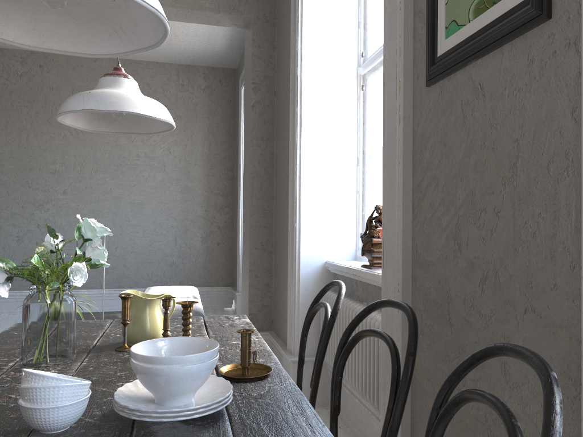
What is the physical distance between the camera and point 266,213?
3990 mm

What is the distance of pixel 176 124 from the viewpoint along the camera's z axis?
267 inches

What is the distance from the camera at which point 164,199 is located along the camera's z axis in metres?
6.72

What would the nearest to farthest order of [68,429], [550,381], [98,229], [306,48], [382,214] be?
[550,381] < [68,429] < [98,229] < [382,214] < [306,48]

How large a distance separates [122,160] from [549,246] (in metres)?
6.37

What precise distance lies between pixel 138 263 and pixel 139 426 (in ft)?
19.7

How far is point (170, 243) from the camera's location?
6732 millimetres

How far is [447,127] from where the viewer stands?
4.63 ft

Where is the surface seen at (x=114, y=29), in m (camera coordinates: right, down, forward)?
(-0.39, -0.37, 1.00)

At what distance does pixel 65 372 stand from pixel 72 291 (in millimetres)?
5635

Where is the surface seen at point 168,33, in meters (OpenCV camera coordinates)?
(-0.26, -0.33, 0.90)

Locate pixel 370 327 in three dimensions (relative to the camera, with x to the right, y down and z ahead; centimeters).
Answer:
(26, 49, 228)

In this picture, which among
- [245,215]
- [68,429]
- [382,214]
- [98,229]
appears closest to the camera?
[68,429]

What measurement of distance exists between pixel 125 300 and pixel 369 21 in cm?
239

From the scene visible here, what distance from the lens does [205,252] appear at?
6.84 meters

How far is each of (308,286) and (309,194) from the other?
57 cm

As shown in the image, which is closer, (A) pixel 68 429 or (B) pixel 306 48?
(A) pixel 68 429

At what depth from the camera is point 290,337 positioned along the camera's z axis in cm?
325

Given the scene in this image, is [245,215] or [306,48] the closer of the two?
[306,48]

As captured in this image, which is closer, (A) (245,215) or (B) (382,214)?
(B) (382,214)

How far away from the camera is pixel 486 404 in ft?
2.76

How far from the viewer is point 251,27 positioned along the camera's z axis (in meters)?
3.99

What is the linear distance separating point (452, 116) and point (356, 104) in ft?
6.23
